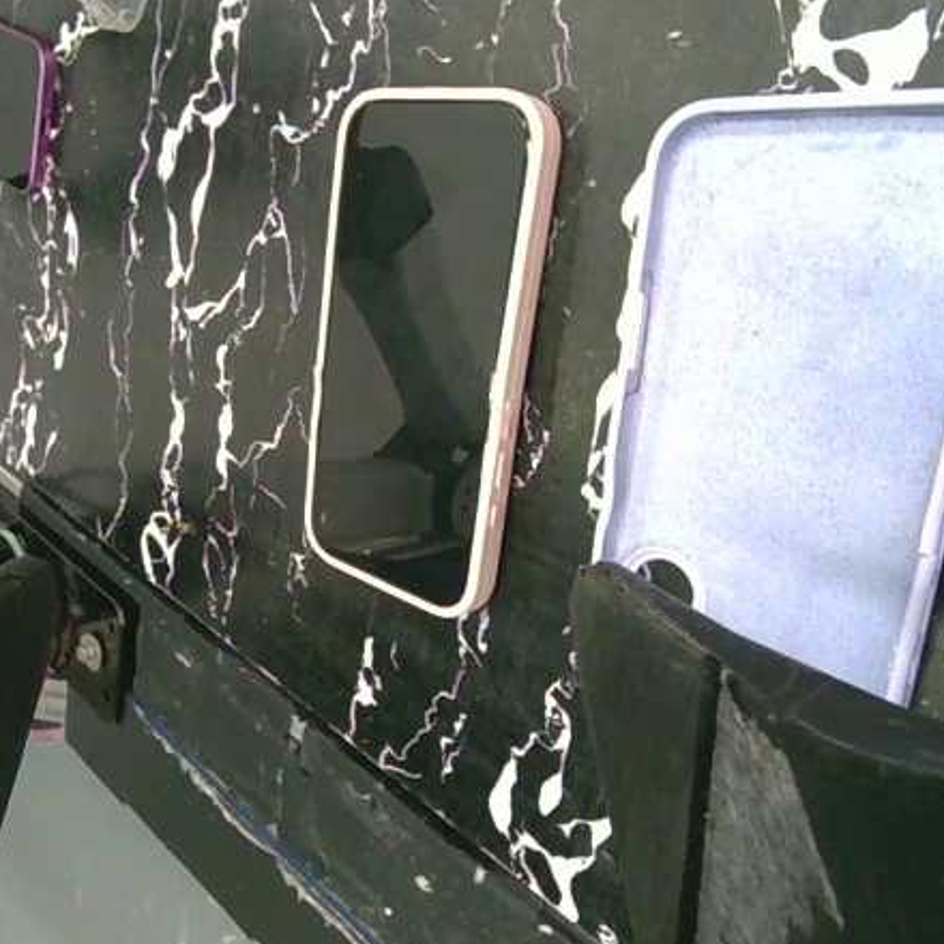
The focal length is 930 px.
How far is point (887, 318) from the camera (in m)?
0.19
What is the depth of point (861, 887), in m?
0.07
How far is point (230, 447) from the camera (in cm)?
36.8
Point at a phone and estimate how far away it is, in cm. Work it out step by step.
Position in the image: (447, 151)
Edge pixels: (387, 593), (456, 88)
Size in pixels = √((456 − 387)² + (593 − 88)²) = 510 px
Physical size ≈ 15.2 cm
Distance from the camera = focal length × physical size / size in pixels = 930 × 15.2 / 510 = 27.7 cm
